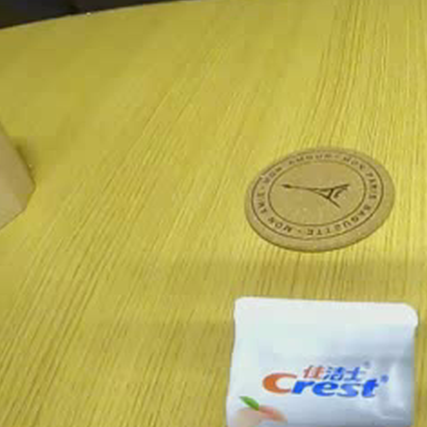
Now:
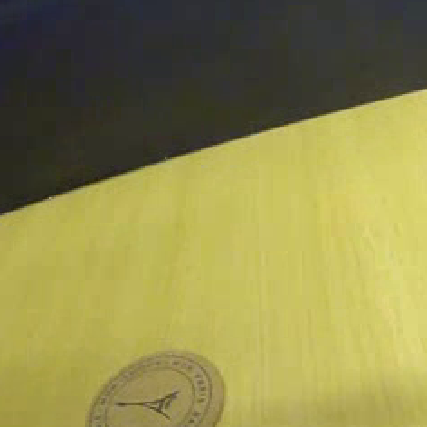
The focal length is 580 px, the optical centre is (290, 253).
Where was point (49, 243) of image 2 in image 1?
[206, 42]
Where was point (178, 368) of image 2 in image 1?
[349, 164]
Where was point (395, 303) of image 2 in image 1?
out of view
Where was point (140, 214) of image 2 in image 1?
[306, 34]
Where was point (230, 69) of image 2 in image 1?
out of view
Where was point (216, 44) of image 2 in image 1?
out of view
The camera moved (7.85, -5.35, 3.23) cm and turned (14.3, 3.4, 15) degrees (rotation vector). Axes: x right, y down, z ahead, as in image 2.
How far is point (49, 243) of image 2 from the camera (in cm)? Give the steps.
Same point in image 1: (206, 42)
Lens distortion: too large to triangulate
Depth by eye ~ 52.9 cm
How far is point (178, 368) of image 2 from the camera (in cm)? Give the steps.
Same point in image 1: (349, 164)
Lens distortion: too large to triangulate
Depth by eye ~ 34.4 cm
